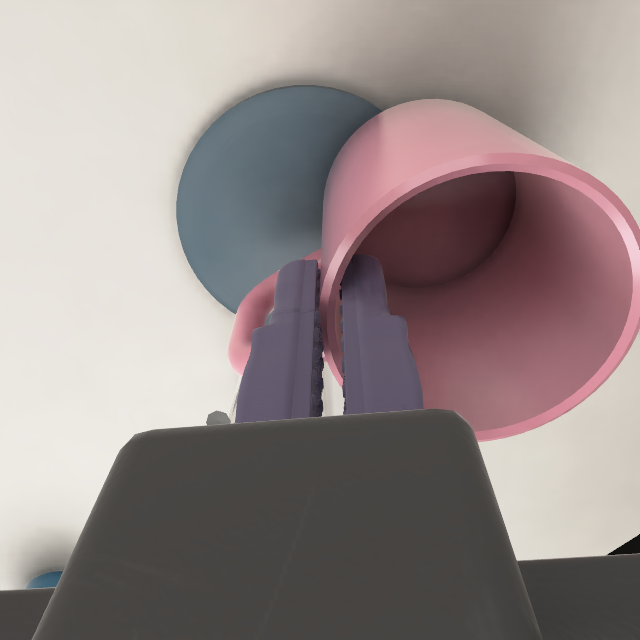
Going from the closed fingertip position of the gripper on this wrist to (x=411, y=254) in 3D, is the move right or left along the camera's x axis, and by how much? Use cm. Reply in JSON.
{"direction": "right", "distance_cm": 3.4}

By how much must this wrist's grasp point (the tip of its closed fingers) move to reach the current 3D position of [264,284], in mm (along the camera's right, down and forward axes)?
(-24, -2, 44)

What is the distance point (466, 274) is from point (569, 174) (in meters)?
0.112

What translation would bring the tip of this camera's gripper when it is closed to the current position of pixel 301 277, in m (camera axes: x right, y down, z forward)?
(-0.008, -0.001, -0.016)

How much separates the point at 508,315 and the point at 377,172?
8.1 centimetres

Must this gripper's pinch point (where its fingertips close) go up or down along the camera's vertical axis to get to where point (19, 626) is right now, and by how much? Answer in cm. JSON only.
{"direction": "down", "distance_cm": 4.2}

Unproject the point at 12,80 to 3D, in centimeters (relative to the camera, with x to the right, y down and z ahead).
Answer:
(-11.4, -8.9, 21.4)

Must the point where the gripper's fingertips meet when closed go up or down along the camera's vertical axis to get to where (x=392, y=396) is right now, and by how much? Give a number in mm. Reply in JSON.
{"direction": "down", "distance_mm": 24}

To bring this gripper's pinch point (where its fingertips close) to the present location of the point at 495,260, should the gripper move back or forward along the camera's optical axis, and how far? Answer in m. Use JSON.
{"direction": "forward", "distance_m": 0.060}

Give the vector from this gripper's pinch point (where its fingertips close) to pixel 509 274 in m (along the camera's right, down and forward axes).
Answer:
(0.067, -0.006, 0.046)

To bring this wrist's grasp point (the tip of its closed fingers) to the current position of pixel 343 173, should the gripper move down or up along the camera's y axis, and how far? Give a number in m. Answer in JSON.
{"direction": "up", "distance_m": 0.035}

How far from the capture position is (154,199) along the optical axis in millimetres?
237

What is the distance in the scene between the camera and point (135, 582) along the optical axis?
0.124ft

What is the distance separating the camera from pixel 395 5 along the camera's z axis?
7.95 inches

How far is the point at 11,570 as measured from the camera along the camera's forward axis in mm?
354

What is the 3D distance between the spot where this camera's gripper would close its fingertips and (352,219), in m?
0.033

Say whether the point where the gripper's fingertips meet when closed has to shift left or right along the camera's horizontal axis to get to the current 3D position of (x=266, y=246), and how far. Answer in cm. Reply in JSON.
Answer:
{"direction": "left", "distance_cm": 2.5}

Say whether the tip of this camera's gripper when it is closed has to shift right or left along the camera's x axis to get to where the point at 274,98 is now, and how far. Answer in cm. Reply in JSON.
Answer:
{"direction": "left", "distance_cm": 2.0}

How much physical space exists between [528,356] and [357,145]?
87mm

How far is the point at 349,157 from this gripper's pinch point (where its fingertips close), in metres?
0.048
